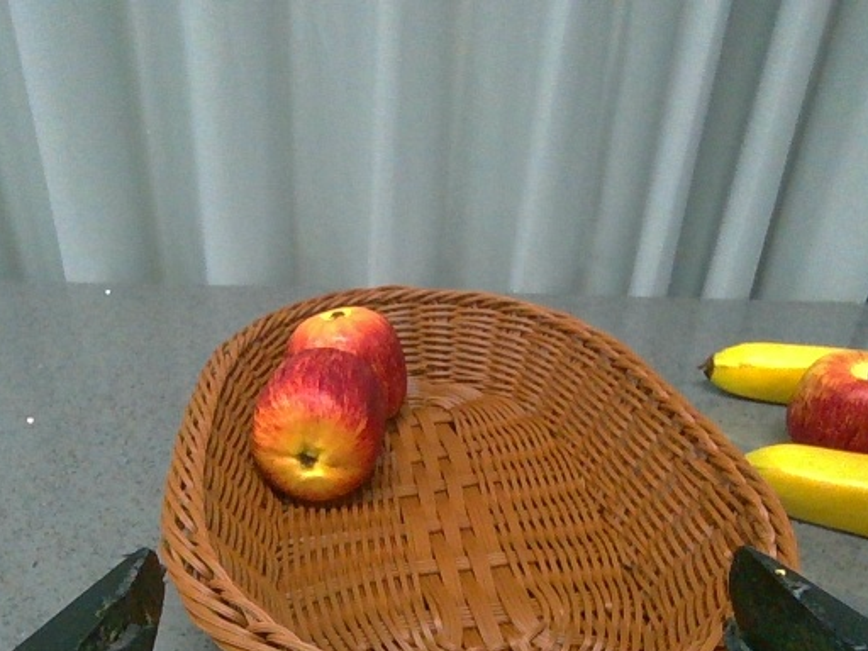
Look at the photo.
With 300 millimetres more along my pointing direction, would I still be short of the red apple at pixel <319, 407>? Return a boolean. False
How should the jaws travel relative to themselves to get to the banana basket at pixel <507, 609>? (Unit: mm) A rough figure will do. Right 48 millimetres; down 143 millimetres; forward 128 millimetres.
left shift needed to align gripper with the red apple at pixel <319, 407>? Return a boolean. True
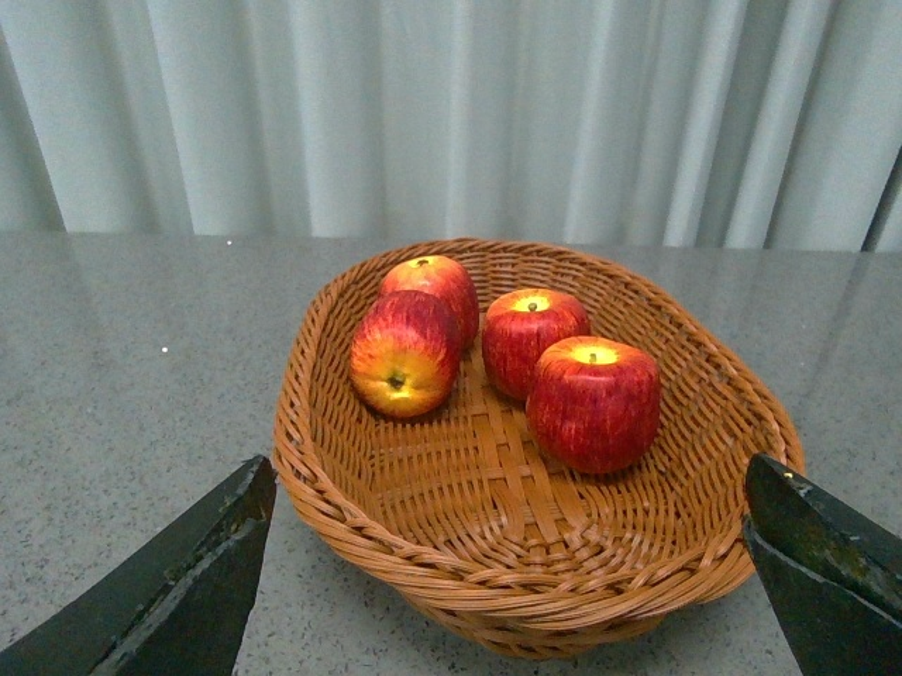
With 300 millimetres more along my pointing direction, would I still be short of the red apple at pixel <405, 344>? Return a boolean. False
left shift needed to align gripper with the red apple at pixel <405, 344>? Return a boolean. True
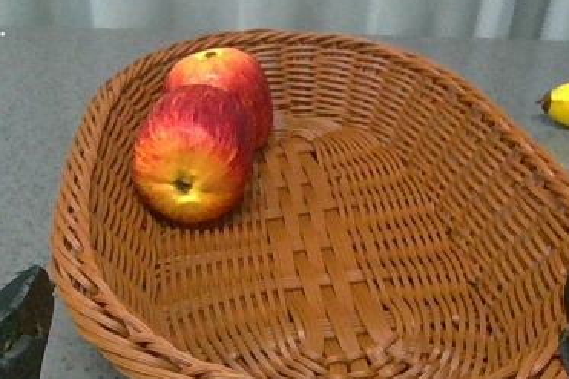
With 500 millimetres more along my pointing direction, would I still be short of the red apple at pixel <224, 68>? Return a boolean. False
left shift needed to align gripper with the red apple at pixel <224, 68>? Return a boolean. True
